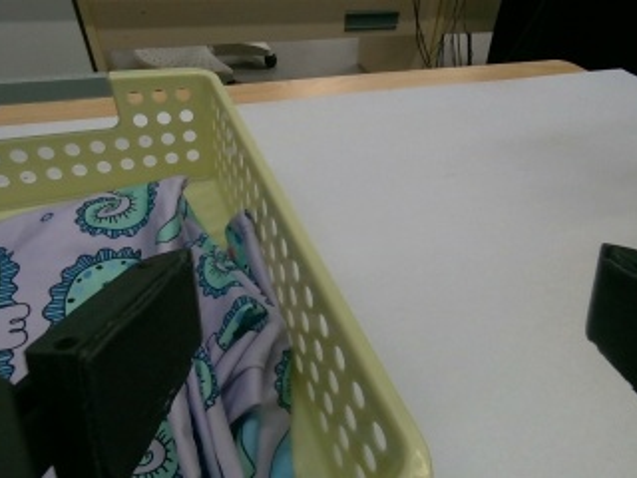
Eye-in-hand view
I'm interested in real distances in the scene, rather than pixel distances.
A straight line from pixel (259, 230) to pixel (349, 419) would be 11.0 centimetres long.
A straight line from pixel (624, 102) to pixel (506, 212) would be 33.1 centimetres long.
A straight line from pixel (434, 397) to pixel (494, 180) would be 22.1 centimetres long.
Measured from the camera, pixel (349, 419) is 15.4 centimetres away.
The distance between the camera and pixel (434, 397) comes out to 21.6 centimetres.
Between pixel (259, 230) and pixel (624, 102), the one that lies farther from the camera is pixel (624, 102).
